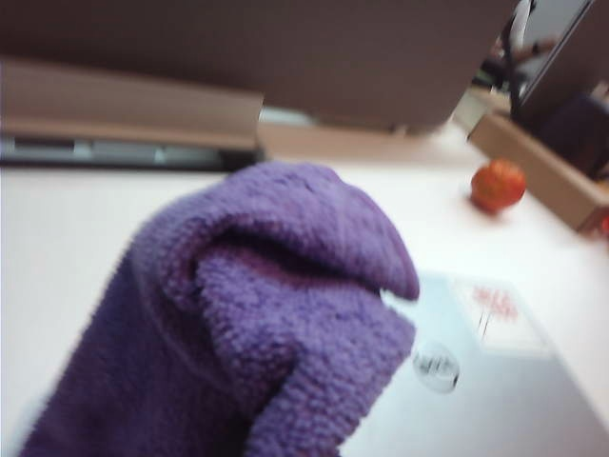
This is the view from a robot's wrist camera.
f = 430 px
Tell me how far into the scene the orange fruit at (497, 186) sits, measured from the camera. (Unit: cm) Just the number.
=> 67.0
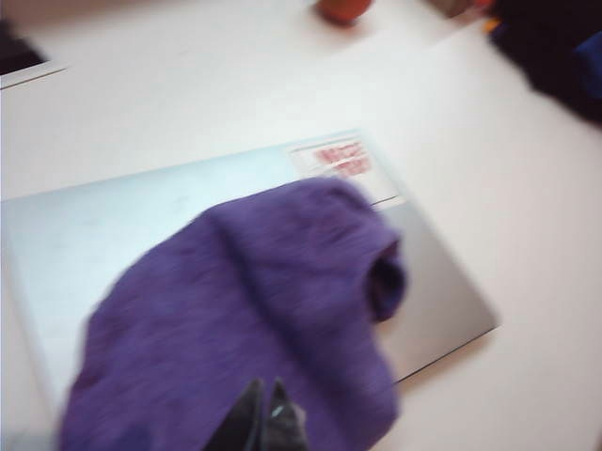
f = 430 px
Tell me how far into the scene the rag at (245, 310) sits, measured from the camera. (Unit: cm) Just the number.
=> 29.5
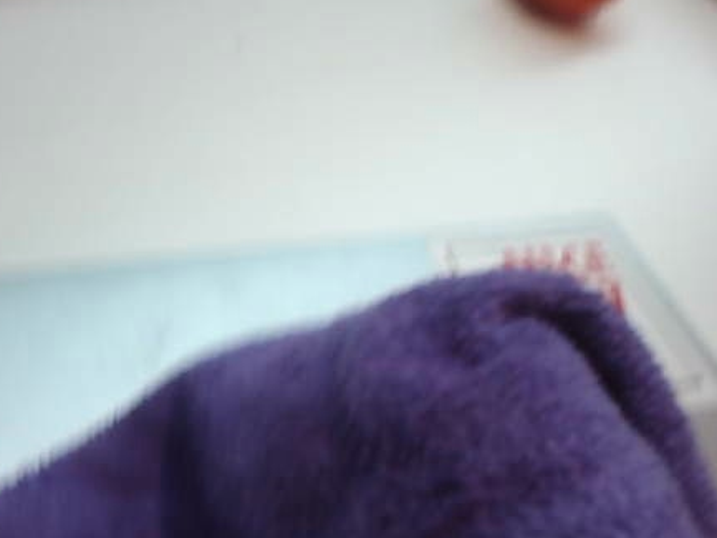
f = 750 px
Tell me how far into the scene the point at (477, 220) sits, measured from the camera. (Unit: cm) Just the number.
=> 33.9
